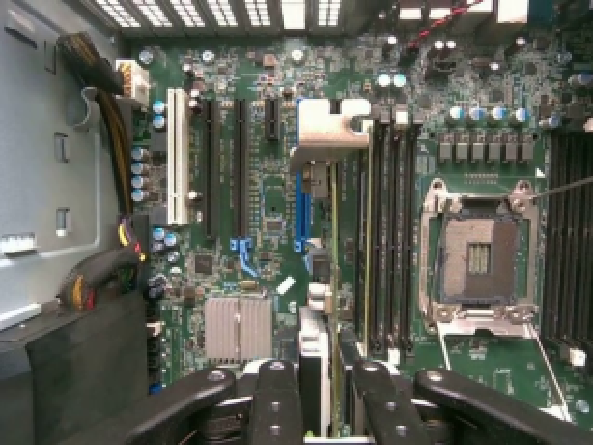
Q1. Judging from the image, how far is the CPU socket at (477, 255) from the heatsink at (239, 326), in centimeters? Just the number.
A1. 16.4

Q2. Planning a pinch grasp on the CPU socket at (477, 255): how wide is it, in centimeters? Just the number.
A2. 7.8

